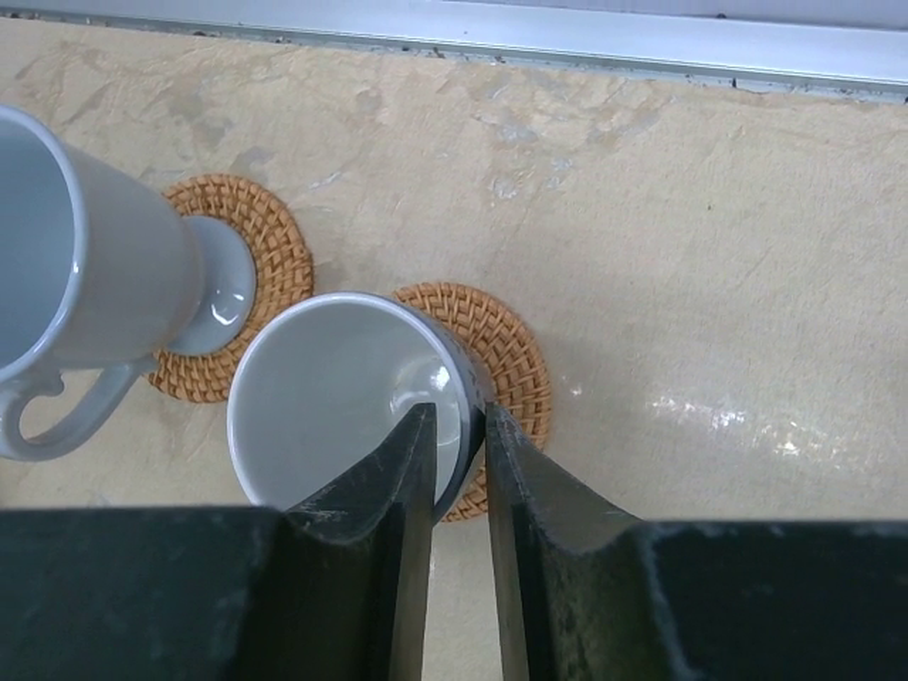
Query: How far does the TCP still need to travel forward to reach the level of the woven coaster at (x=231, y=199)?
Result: 5.4 inches
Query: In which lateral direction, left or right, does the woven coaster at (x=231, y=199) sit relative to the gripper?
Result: Left
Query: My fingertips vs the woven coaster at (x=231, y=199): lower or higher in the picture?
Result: Lower
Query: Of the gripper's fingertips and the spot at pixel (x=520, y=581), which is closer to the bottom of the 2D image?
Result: The spot at pixel (x=520, y=581)
